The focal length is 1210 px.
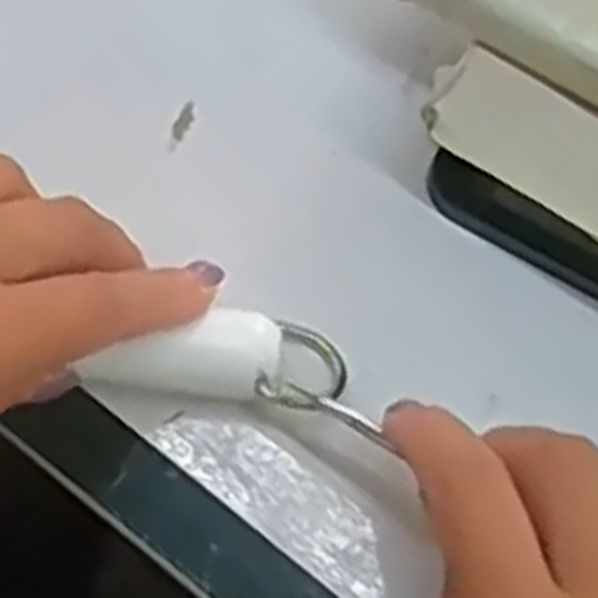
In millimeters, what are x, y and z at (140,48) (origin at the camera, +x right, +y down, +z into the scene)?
(-52, -82, 392)

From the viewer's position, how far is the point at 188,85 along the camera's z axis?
1.276 ft

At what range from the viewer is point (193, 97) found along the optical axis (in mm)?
388

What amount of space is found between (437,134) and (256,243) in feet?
0.225

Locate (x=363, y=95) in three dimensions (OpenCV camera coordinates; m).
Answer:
(0.021, -0.067, 0.395)

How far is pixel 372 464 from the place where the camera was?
1.164 ft

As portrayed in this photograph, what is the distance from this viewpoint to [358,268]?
1.235 feet

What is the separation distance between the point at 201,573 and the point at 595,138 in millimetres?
167

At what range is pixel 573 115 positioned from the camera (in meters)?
0.355

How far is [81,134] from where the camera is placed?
37.9cm

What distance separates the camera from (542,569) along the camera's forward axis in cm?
27.2

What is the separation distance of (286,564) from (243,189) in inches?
4.54

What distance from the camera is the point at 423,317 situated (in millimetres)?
369

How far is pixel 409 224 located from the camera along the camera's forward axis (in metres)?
0.379

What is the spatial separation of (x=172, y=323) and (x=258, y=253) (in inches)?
2.25

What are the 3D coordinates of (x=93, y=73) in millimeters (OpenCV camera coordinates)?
(-66, -73, 386)

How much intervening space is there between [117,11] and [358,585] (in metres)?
0.198

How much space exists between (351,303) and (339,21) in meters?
0.100
